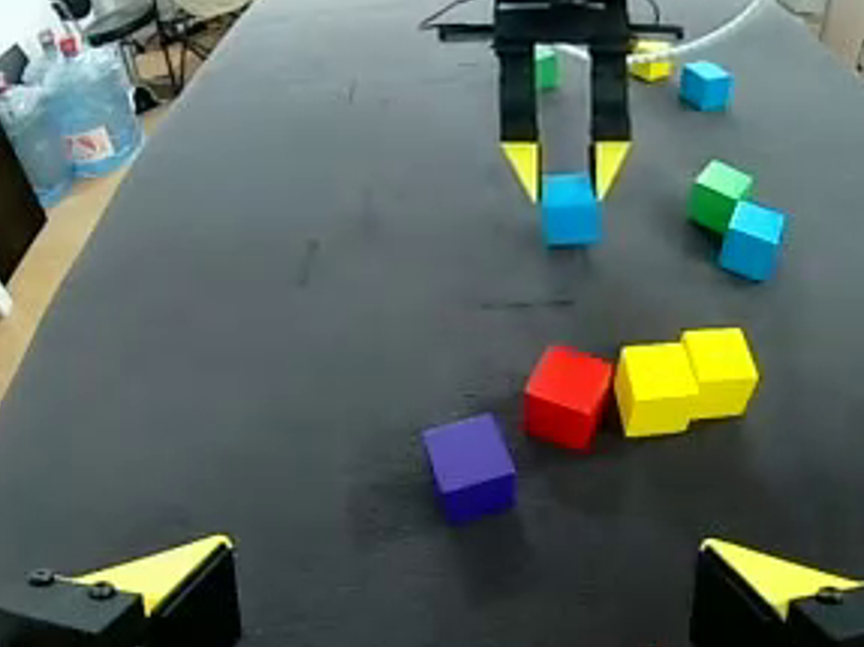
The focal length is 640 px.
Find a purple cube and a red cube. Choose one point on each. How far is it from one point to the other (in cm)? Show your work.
Purple cube: at (471, 455), depth ~ 24.8 cm
Red cube: at (570, 386), depth ~ 26.8 cm
Offset across the image ~ 5.0 cm
Depth offset = 26.8 - 24.8 = 2.0 cm
Distance = sqrt(offset across the image**2 + depth offset**2) = sqrt(5.0**2 + 2.0**2) = 5.4 cm
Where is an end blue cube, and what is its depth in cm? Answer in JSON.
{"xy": [705, 79], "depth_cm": 45.8}
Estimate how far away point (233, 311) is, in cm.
35.1
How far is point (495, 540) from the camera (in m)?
0.253
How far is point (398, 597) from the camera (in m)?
0.237
